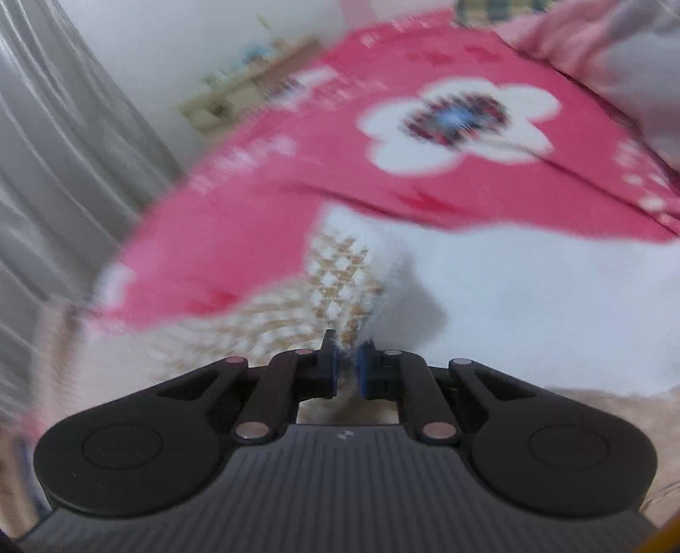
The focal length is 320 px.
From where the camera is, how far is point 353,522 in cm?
4.0

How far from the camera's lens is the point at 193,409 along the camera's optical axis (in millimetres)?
60

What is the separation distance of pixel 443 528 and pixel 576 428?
4.0cm

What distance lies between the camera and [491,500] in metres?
0.04

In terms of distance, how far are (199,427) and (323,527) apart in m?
0.03

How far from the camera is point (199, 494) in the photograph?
4.3 centimetres

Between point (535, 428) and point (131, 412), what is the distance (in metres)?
0.09

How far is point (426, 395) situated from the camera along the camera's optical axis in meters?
0.07

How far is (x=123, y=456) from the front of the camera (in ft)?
0.15

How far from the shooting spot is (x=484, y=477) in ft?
0.15

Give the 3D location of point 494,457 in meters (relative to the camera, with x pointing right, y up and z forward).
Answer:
(0.029, -0.033, 0.050)

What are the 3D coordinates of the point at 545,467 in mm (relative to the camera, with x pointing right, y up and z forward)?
(39, -35, 46)

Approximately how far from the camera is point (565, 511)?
33 mm

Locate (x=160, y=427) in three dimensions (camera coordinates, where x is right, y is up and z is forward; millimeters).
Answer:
(-38, -29, 53)

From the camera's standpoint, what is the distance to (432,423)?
61 mm

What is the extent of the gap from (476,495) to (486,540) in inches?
0.42
